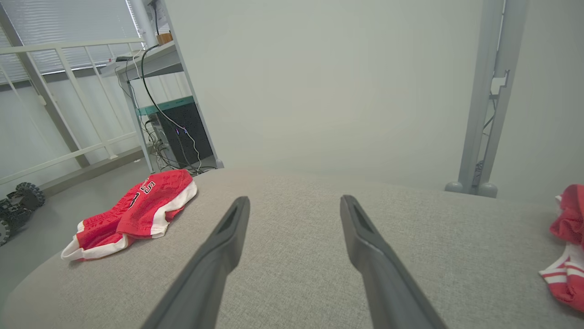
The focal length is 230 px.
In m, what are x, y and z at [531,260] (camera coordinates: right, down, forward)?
(0.223, 0.071, 0.197)

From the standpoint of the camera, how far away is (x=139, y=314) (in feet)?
0.751

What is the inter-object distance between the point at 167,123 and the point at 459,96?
180.1cm

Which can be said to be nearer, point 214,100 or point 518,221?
point 518,221

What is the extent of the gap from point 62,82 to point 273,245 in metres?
2.619

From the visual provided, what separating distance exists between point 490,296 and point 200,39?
1000mm

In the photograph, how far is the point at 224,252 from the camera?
75mm

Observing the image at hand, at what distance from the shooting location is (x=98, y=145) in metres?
2.062

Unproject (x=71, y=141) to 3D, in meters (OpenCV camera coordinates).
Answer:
(-1.942, -0.365, 1.912)

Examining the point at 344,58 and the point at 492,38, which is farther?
the point at 344,58

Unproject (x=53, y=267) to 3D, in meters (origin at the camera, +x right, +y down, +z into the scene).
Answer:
(-0.390, 0.138, 0.349)

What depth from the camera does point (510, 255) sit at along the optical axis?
0.207 m

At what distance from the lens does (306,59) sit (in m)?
0.627

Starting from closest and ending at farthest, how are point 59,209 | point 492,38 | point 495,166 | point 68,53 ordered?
point 492,38
point 495,166
point 59,209
point 68,53

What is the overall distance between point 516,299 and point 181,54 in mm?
1128

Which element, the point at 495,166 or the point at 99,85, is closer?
the point at 495,166

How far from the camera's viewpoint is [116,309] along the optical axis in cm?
24.3

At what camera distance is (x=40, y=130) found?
1.727m

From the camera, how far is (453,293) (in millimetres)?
185

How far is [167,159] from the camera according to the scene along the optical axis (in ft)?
6.214

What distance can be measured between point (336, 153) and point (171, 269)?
1.850ft

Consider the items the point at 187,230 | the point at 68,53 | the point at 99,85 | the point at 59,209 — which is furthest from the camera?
the point at 99,85

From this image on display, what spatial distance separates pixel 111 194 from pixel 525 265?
6.849ft
